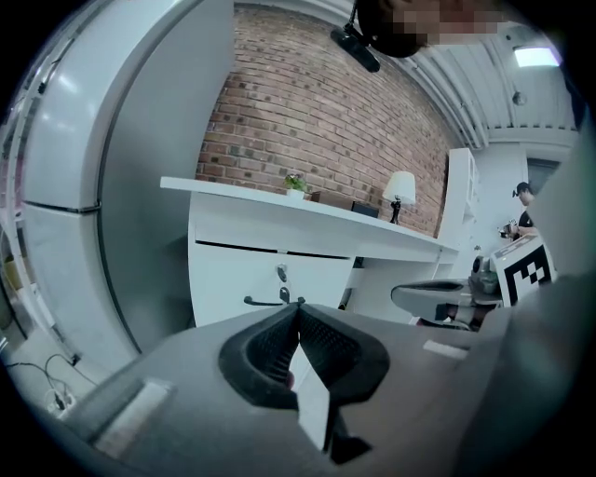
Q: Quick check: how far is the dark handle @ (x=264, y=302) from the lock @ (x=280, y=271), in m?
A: Approximately 0.079 m.
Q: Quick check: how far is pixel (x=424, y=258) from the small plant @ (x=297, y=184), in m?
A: Approximately 0.593 m.
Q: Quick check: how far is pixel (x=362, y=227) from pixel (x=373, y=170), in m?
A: Approximately 0.836 m.
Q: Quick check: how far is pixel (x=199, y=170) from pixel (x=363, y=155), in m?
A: Approximately 0.993 m.
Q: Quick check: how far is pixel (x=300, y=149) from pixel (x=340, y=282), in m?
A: Approximately 0.723 m.
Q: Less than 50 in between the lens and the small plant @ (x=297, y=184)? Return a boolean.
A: True
